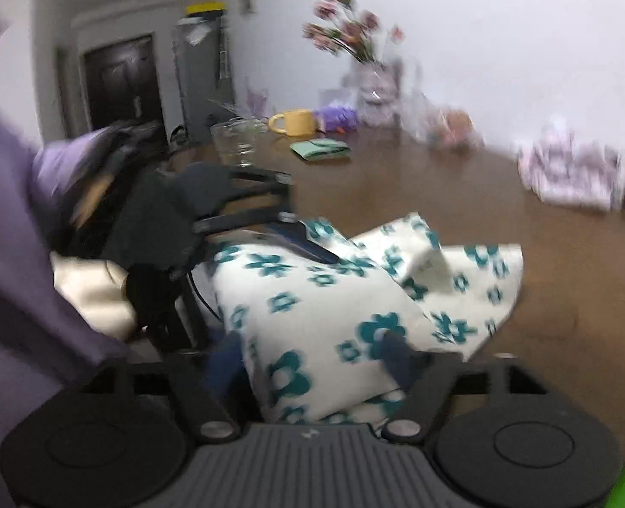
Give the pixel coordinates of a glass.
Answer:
(237, 142)

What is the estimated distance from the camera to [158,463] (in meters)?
0.043

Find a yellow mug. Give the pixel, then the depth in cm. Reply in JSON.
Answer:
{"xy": [295, 122], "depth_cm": 98.7}

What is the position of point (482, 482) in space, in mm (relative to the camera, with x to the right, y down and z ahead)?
(29, 39, 38)

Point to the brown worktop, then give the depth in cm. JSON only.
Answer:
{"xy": [462, 183], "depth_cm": 51.2}

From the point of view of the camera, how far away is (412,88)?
1020 millimetres

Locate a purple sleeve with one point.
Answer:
[8,234]

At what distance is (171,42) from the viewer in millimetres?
2958

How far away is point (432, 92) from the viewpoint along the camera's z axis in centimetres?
94.9

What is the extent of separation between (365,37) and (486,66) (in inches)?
18.00

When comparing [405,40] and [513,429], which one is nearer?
[513,429]

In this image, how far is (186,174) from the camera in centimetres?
22.4

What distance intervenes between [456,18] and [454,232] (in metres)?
0.851

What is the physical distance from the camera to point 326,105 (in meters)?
1.052

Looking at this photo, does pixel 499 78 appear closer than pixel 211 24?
Yes

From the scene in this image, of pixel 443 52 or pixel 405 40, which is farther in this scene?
pixel 405 40

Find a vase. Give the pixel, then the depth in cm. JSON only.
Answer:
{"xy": [379, 96], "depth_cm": 106.1}

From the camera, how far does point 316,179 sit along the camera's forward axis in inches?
21.80

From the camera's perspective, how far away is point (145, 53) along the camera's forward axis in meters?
2.947

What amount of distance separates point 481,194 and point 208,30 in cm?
332.4

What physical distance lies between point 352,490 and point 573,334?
0.260m

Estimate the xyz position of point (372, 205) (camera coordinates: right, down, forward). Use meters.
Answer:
(0.084, -0.068, 0.436)
